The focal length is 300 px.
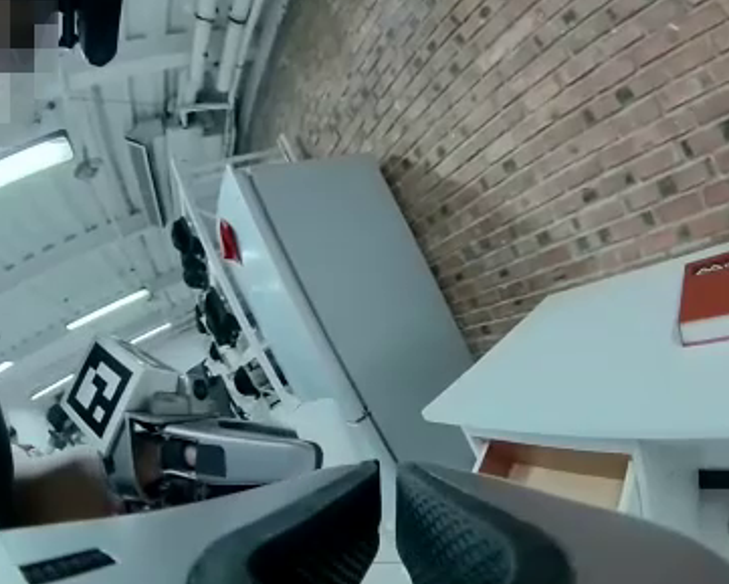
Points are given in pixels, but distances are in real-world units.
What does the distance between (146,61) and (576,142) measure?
2341 mm

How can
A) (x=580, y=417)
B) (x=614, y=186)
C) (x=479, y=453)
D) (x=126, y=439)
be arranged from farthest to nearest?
(x=614, y=186) → (x=479, y=453) → (x=580, y=417) → (x=126, y=439)

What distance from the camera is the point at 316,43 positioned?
4.441ft

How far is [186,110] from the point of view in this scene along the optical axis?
1847mm

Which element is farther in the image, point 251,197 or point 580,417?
point 251,197

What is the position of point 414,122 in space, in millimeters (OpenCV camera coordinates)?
(191, -667, 1098)

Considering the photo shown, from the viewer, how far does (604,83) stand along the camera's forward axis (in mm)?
568

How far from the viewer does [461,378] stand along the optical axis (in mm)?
659

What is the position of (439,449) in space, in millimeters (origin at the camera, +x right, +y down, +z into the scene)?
(272, 582, 1015)

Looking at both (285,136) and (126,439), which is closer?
(126,439)

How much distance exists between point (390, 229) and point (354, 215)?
0.16 m

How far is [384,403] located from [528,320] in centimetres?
52.4

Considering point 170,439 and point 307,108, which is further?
point 307,108

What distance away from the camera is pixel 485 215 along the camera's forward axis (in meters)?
1.02

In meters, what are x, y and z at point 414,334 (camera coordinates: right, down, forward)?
(0.185, 0.156, 1.094)

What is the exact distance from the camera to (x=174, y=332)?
442.7 centimetres

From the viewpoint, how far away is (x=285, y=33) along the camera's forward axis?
1.52m

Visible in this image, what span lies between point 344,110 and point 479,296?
1.10 metres

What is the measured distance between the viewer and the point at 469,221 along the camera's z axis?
1080 millimetres

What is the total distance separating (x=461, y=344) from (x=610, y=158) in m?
0.85

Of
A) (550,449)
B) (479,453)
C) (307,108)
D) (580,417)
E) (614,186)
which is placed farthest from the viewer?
(307,108)

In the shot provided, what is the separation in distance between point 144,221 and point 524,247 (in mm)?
3932

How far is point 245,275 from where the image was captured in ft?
3.91
